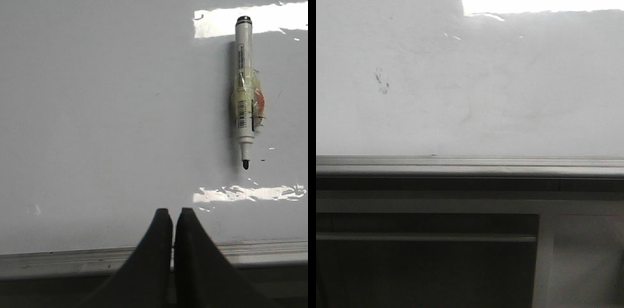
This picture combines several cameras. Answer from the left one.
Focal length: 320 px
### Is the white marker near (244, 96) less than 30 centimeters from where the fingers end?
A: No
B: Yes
B

